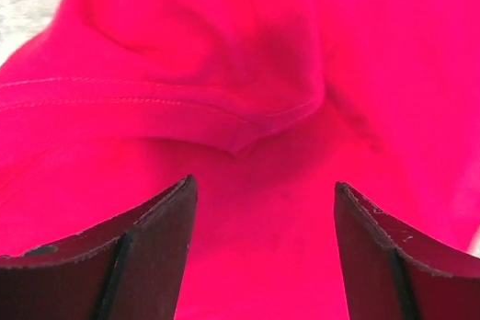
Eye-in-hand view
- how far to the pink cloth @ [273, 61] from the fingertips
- 6.0 cm
